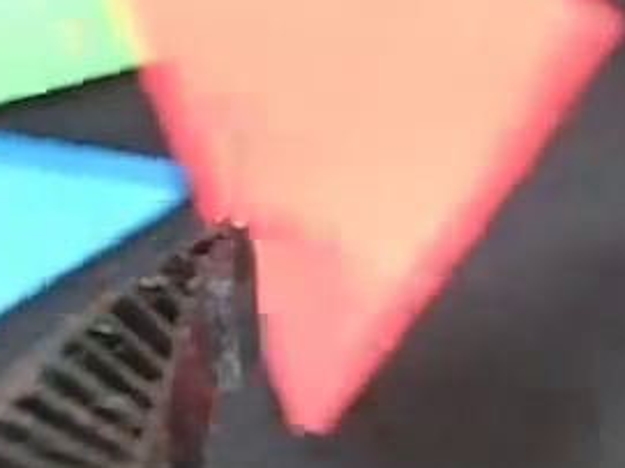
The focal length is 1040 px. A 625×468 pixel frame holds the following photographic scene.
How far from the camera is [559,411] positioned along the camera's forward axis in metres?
0.165

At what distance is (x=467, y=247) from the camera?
0.148 meters

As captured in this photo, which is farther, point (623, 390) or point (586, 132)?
point (623, 390)

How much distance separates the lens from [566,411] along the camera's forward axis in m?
0.165

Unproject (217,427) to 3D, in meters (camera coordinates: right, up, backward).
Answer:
(-0.014, -0.029, -0.164)

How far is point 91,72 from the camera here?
4.92 inches

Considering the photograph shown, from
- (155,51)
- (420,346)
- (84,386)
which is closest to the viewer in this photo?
(84,386)

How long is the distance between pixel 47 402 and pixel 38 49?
4.5cm

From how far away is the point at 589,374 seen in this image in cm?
16.1

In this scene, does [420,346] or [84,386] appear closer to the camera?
[84,386]

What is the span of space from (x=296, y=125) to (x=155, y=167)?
21mm

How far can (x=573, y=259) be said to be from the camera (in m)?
0.150

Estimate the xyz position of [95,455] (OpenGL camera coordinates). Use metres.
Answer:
(-0.019, -0.019, -0.094)

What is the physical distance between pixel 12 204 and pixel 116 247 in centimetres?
1.8

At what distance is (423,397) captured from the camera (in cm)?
16.2

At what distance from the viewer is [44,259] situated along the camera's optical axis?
0.448ft

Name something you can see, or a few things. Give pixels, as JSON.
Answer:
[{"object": "red triangle", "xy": [321, 61]}]

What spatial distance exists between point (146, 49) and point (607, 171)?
6.4 centimetres
